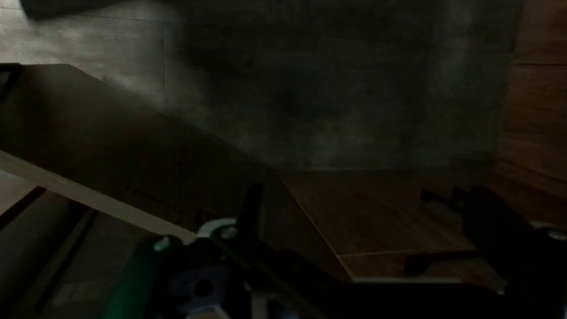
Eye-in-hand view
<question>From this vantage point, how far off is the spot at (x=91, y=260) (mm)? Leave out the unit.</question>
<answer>803</answer>
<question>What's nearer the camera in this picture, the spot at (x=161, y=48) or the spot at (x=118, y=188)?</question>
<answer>spot at (x=118, y=188)</answer>
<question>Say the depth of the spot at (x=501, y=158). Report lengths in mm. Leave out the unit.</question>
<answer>1396</answer>
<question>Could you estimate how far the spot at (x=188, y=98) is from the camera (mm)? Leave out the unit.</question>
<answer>1170</answer>
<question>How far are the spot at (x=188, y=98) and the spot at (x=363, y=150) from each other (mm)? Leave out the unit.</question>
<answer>632</answer>
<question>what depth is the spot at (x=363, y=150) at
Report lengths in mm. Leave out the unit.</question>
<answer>1343</answer>
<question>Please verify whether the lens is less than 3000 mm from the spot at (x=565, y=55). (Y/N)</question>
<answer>Y.</answer>
